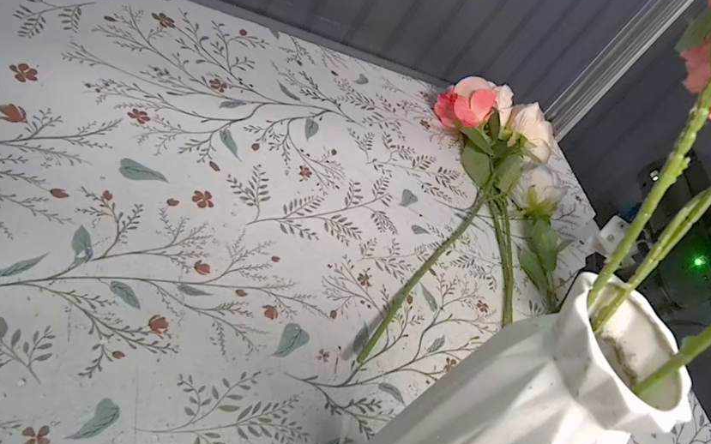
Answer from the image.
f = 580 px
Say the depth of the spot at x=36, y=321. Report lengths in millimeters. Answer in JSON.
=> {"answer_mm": 376}
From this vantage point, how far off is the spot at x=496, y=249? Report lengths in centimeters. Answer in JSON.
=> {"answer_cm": 64.9}
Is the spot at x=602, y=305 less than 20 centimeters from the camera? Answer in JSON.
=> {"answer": false}
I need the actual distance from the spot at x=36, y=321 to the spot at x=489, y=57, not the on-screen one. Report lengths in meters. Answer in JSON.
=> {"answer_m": 0.671}
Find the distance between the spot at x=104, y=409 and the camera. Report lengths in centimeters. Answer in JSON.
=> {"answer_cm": 36.4}
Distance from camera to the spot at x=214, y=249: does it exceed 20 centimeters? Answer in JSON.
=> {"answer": true}
